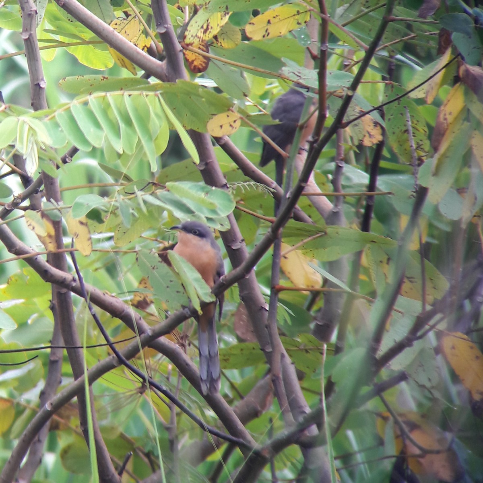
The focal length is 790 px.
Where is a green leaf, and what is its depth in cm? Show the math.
Location: (333, 241)
Edges: (283, 241), (395, 242)
Span in pixels = √((395 - 283)² + (242 - 241)²) = 112 px
Physical span ≈ 14.8 cm
Depth = focal length × physical span / span in pixels = 790 × 14.8 / 112 = 104.4 cm
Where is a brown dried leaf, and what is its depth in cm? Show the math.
Location: (196, 58)
Edges: (195, 43), (198, 73)
Span in pixels = √((198 - 195)² + (73 - 43)²) = 30 px
Physical span ≈ 4.3 cm
Depth = focal length × physical span / span in pixels = 790 × 4.3 / 30 = 113.2 cm
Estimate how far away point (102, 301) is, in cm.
106.9
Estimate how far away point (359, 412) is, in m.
0.751
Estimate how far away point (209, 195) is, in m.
0.913
